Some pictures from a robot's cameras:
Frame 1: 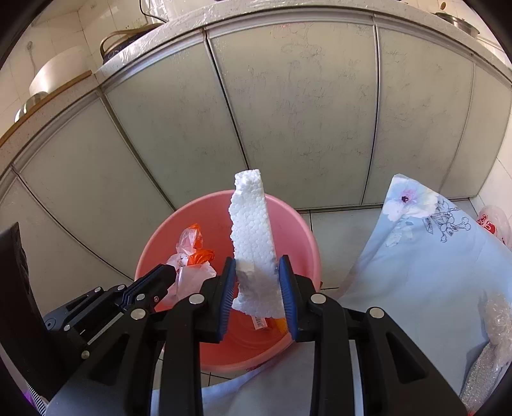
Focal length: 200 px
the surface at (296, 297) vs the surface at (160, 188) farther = The surface at (160, 188)
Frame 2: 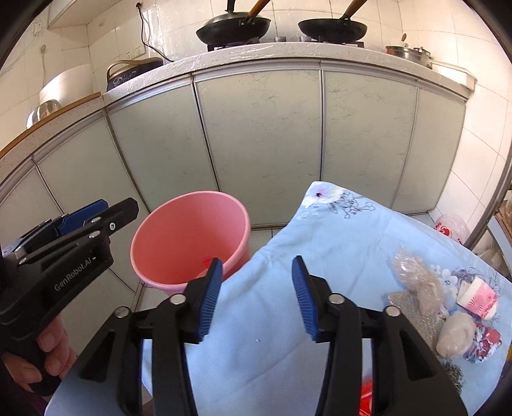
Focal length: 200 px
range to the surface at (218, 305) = 223 millimeters
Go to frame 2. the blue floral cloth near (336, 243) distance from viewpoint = 277 millimeters
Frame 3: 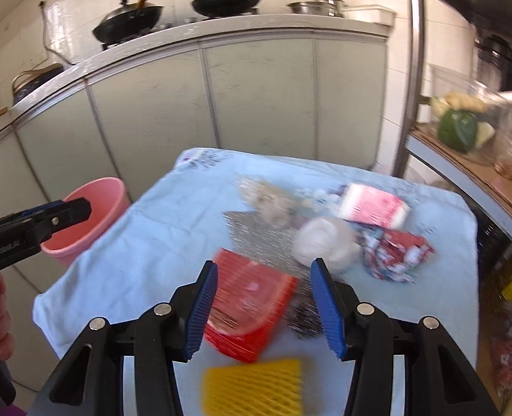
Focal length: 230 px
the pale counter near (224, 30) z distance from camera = 555 millimeters
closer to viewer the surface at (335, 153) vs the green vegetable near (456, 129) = The green vegetable near (456, 129)
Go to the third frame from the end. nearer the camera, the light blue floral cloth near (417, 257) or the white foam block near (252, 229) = The white foam block
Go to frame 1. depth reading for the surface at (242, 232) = 130 millimeters
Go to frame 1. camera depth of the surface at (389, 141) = 472 millimeters
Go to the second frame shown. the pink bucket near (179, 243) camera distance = 435 millimeters
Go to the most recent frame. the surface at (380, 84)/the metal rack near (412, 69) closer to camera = The metal rack near (412, 69)
